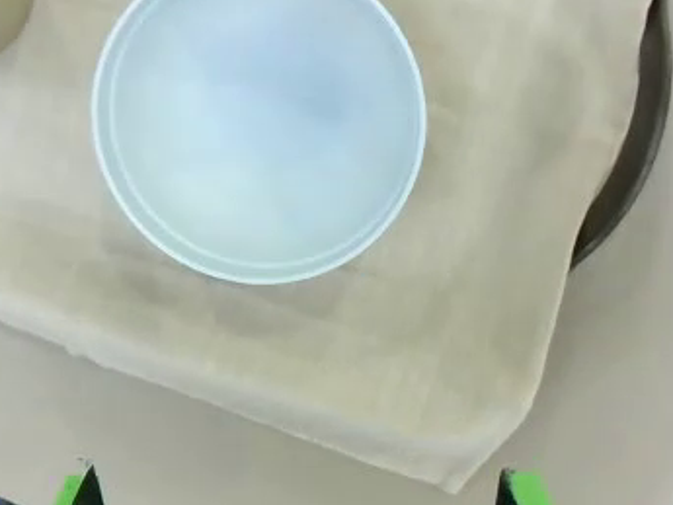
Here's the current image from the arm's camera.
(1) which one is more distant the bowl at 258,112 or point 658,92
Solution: The bowl at 258,112
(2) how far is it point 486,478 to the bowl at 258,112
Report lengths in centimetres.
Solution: 20.5 centimetres
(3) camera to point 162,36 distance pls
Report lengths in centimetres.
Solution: 24.4 centimetres
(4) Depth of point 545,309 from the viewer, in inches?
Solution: 10.6 inches
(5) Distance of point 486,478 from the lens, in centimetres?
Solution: 33.2 centimetres
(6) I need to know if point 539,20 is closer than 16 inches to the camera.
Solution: Yes
